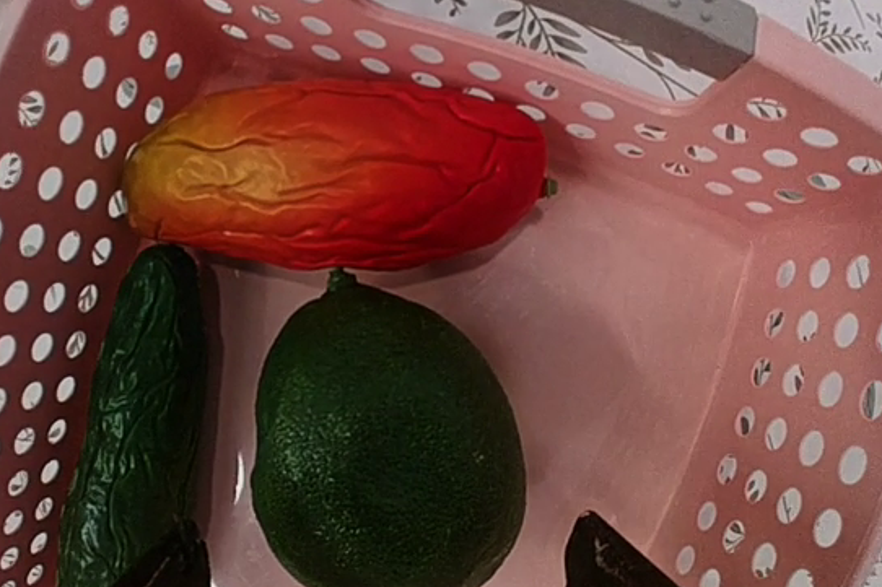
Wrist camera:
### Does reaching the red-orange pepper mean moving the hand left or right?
Left

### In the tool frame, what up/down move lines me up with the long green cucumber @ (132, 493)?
2.4 centimeters down

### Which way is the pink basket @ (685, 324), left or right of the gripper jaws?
Right

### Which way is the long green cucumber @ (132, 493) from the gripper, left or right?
Left

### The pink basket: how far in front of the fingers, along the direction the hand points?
Around 6.8 centimeters

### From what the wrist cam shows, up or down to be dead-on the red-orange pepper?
Up

